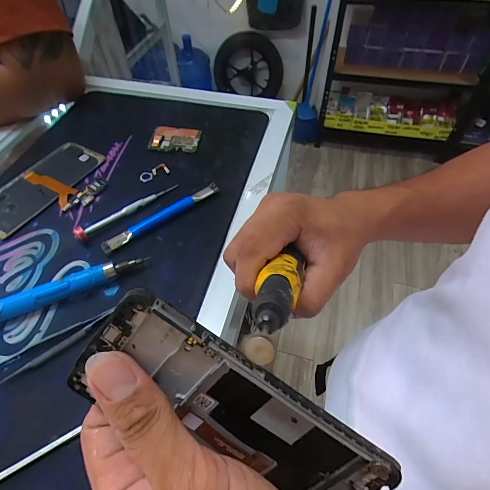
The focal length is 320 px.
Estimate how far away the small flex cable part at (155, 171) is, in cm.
40.2
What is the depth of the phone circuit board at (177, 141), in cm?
44.0
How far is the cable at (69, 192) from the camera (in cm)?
39.7
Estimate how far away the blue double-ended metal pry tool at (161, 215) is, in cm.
35.5
